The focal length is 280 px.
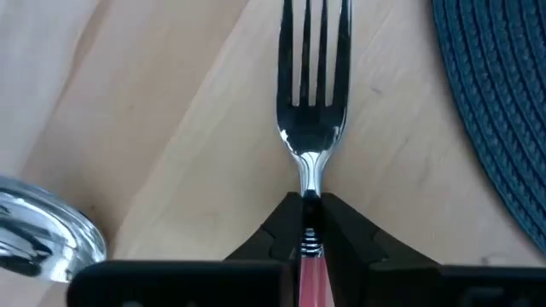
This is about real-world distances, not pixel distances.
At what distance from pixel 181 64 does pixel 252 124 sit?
37mm

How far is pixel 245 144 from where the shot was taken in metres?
0.110

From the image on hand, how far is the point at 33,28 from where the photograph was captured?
109 millimetres

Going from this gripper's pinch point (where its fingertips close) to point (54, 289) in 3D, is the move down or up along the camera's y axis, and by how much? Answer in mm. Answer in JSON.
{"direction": "down", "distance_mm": 40}

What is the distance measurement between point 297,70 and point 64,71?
9.4 centimetres

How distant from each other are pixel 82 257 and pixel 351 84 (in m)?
0.124

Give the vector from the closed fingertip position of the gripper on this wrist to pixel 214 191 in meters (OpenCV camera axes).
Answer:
(-0.035, -0.005, 0.003)

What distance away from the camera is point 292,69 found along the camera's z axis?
0.331 feet

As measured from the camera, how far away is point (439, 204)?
108 mm

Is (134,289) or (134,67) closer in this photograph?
(134,289)

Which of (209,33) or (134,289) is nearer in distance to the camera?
(134,289)

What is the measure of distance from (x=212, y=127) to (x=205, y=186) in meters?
0.024

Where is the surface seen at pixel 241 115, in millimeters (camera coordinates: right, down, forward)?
(-13, -16, 109)

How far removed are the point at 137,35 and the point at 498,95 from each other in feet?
0.453

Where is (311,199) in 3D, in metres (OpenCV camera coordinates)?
(0.013, 0.016, 0.100)

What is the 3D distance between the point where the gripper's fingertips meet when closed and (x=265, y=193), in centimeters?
1.5

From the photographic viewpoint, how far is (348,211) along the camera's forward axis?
83 mm

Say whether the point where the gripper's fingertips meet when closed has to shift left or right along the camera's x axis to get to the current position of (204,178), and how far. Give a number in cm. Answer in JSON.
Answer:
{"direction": "left", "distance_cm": 3.9}

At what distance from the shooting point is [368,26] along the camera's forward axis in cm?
10.3

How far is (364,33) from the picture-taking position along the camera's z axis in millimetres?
103

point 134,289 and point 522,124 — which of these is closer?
point 134,289

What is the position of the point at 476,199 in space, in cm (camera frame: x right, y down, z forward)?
(7.9, 1.7, 10.7)

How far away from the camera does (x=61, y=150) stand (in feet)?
0.372

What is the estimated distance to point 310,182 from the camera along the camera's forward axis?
0.101 meters

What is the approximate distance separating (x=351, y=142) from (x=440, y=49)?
48mm
